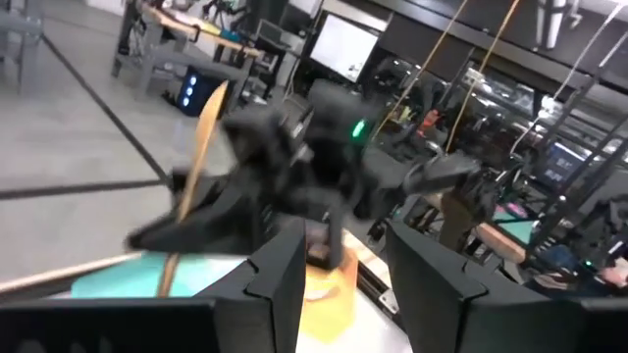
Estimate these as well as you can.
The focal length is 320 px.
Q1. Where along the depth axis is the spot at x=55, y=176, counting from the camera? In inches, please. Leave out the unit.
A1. 70.1

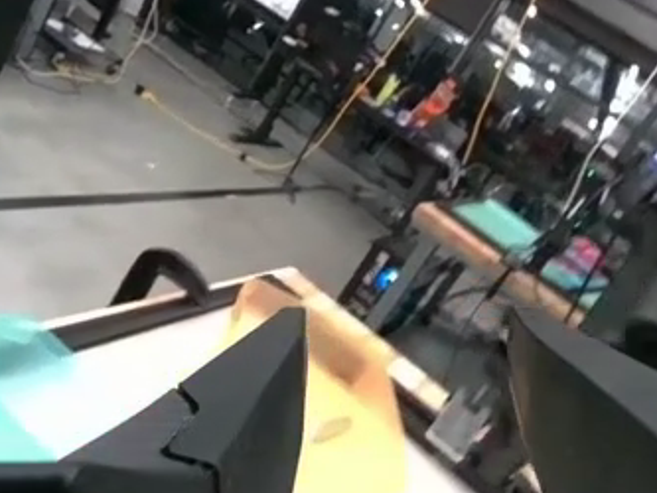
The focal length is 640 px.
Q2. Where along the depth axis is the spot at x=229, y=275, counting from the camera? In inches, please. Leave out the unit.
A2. 110.1

